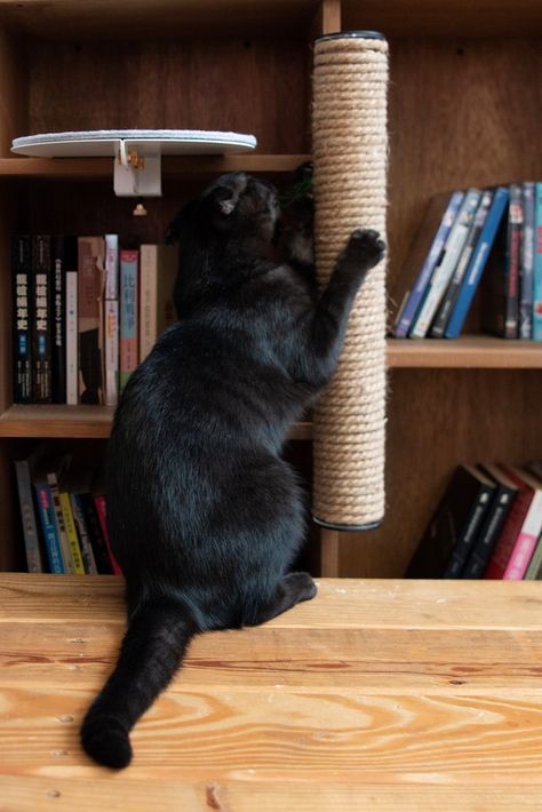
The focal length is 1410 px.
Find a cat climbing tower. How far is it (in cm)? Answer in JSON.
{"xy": [333, 227], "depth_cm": 152.0}
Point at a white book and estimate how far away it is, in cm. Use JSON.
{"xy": [447, 263], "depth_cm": 167.6}
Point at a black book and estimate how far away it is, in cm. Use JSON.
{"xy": [22, 318], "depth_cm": 168.8}
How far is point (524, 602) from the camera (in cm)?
149.3
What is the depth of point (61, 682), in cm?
132.2
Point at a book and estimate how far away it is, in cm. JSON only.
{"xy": [110, 319], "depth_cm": 169.4}
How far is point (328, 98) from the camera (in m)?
1.497
